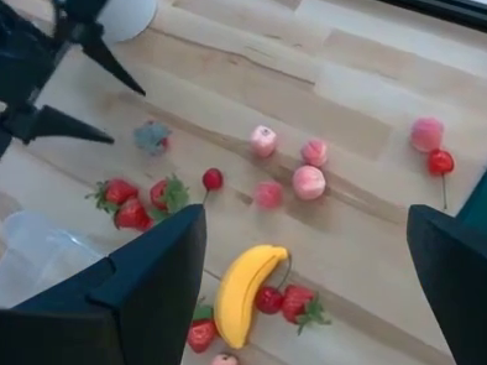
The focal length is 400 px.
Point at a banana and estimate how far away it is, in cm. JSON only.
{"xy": [252, 266], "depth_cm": 36.7}
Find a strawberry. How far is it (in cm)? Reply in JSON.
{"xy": [302, 308], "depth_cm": 34.8}
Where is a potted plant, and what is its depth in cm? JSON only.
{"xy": [126, 16], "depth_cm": 50.0}
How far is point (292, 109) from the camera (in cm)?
44.7
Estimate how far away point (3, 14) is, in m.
0.322
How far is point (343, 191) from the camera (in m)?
0.404
